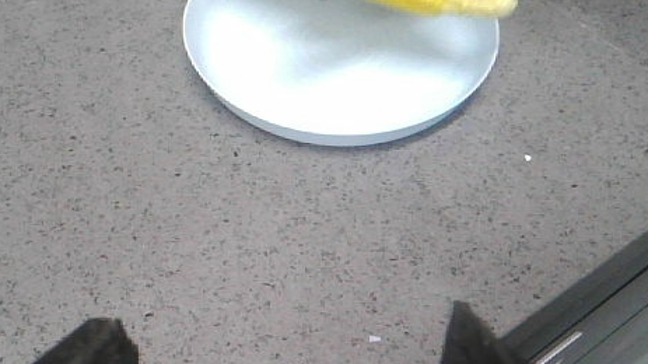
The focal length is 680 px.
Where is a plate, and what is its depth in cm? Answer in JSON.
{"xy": [340, 69], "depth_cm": 40.1}
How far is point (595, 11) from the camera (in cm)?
43.9
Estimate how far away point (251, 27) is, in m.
0.422
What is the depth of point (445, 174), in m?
0.360
